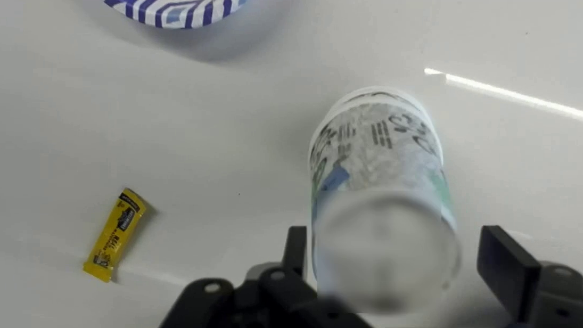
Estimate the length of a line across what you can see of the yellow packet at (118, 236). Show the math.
True size ≈ 2.7 cm
Opposite edges: (103, 228), (129, 242)
Size in the image = √((129 - 103)² + (242 - 228)²) = 30 px
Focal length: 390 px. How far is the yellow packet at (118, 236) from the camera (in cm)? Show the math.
Distance from the camera = focal length × true size / size in the image = 390 × 2.7 / 30 = 35.1 cm
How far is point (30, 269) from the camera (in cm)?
40.1
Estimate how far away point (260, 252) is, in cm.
35.9
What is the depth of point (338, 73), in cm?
28.5
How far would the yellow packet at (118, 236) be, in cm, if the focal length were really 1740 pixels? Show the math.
Distance from the camera = focal length × true size / size in the image = 1740 × 2.7 / 30 = 156.6 cm
